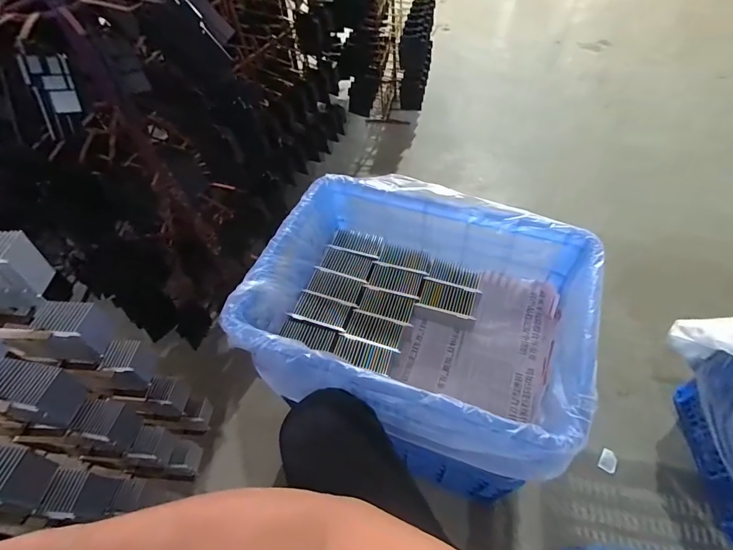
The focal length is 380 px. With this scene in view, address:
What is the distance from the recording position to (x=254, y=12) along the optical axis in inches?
44.92

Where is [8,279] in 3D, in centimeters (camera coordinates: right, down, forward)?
(-37.1, 0.5, 40.8)

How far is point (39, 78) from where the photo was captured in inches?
19.96

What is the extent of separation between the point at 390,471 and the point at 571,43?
8.142 feet

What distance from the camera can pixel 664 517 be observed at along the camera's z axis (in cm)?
76.4

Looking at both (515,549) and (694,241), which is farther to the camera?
(694,241)

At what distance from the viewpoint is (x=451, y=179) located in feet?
4.863

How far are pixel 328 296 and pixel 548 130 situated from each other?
1250 millimetres

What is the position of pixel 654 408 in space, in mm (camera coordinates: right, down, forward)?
(686, 319, 889)

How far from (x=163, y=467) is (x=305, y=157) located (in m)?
1.070

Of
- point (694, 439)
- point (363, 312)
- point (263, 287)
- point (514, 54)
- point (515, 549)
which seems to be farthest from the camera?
point (514, 54)

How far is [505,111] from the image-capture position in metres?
1.544

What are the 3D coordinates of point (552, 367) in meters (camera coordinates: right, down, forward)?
(0.259, 0.128, 0.523)

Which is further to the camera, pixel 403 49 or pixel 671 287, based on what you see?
pixel 403 49

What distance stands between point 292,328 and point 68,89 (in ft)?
1.517

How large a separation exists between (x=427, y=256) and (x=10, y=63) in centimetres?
66.0

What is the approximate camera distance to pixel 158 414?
27.77 inches

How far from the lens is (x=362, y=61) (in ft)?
5.137

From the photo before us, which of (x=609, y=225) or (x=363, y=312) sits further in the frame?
(x=609, y=225)

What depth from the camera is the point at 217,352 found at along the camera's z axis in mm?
1101

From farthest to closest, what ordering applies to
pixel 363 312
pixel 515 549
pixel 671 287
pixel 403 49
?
pixel 403 49, pixel 671 287, pixel 515 549, pixel 363 312

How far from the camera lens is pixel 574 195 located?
1.336 m

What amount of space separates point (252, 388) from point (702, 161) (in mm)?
1577
